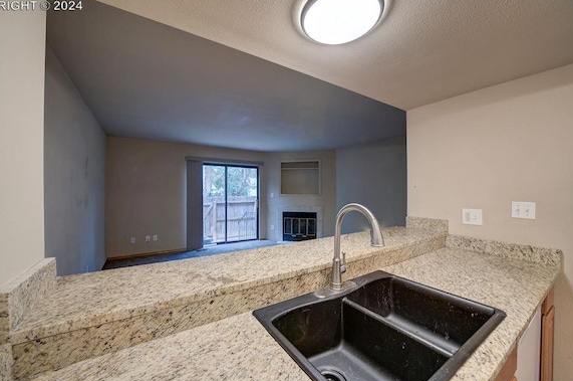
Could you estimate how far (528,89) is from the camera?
155 cm

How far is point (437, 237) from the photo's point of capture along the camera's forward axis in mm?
1778

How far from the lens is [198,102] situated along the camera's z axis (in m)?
2.70

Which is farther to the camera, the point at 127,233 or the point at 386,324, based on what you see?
the point at 127,233

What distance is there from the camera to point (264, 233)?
258 inches

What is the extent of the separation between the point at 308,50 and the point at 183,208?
4955 mm

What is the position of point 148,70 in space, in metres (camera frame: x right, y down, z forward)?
(-1.24, -1.07, 1.99)

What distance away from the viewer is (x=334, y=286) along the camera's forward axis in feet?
3.46

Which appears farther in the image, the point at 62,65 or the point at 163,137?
the point at 163,137

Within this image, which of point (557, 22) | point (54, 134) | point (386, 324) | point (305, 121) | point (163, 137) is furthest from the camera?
point (163, 137)

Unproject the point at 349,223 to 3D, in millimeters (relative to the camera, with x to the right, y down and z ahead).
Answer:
(1584, 835, 5771)

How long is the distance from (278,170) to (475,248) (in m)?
5.02

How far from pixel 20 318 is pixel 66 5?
1.60 metres

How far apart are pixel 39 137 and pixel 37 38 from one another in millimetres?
314

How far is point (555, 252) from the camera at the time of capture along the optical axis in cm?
146

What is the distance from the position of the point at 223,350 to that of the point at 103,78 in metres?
2.70

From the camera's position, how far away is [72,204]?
240 centimetres

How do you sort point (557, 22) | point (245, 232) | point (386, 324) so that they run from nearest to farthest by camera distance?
1. point (386, 324)
2. point (557, 22)
3. point (245, 232)

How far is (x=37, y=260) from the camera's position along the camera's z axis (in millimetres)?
710

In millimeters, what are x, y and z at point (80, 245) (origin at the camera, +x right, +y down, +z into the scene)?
(-2474, 662, 2657)

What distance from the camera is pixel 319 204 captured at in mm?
6266

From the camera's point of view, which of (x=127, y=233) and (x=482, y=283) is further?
(x=127, y=233)

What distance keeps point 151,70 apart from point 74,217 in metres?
1.85
